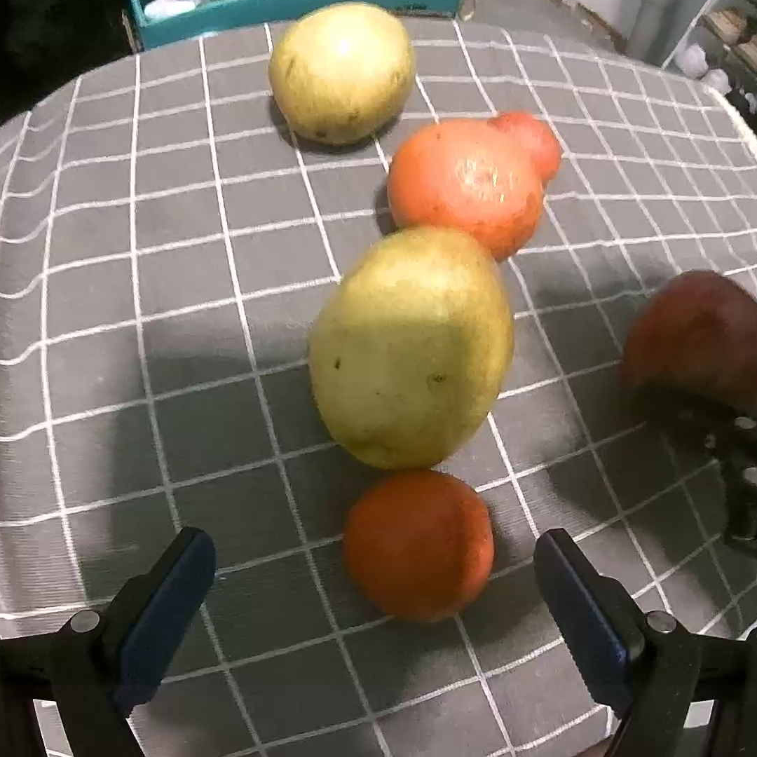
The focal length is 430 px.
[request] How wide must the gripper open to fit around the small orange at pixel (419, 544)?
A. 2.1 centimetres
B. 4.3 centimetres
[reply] B
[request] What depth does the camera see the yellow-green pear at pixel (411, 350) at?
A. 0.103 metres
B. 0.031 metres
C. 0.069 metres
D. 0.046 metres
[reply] A
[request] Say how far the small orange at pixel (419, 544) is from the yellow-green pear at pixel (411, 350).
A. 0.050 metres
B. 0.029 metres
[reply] A
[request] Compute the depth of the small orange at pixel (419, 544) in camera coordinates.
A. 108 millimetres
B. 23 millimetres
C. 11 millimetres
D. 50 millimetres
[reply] A
